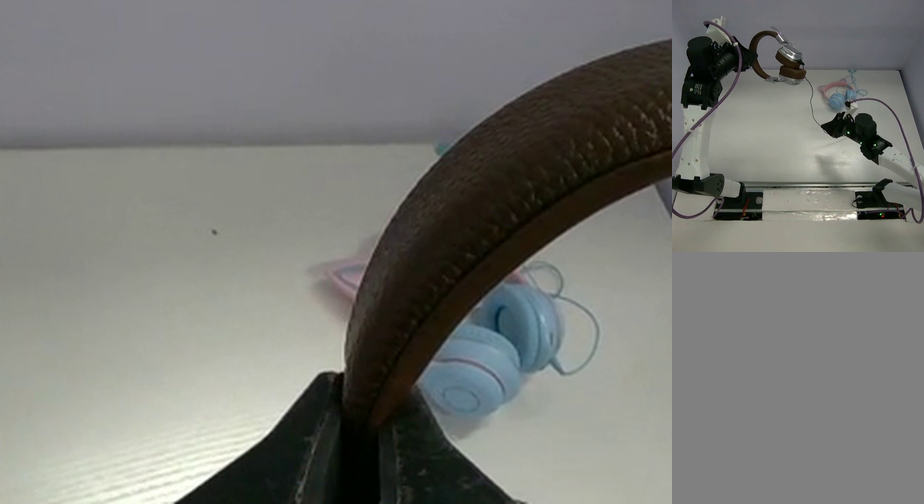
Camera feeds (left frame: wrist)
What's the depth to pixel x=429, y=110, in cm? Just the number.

83.4

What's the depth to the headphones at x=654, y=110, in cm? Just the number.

10.4

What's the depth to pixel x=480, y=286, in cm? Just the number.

11.0

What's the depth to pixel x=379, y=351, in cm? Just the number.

11.5

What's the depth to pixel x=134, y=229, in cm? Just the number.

68.3

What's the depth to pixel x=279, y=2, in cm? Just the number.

63.9

